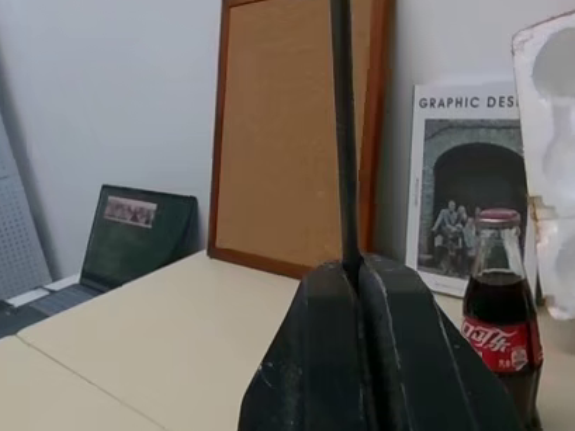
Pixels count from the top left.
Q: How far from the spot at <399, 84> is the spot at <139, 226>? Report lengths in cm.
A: 62.4
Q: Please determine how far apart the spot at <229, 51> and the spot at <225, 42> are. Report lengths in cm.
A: 1.7
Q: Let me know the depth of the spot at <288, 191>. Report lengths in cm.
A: 73.4
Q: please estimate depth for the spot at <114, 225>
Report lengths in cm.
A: 114.0
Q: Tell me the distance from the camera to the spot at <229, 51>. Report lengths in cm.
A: 80.4
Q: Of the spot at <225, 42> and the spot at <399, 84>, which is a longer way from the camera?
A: spot at <225, 42>
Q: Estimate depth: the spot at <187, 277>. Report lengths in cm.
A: 77.8
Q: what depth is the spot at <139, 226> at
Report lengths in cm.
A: 108.8
